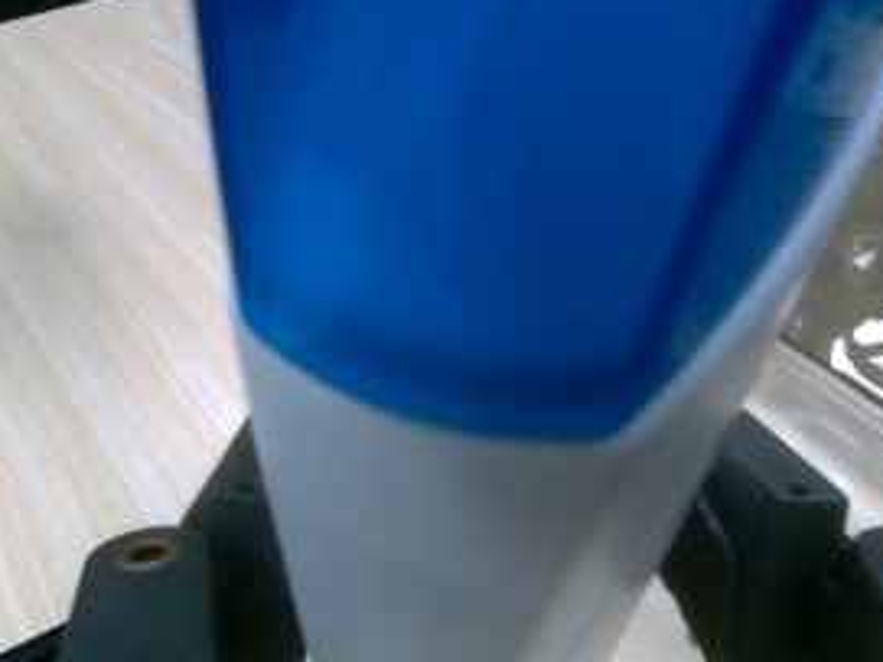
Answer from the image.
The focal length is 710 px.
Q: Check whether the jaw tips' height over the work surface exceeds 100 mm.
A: No.
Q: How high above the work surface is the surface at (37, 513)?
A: Approx. 0 mm.
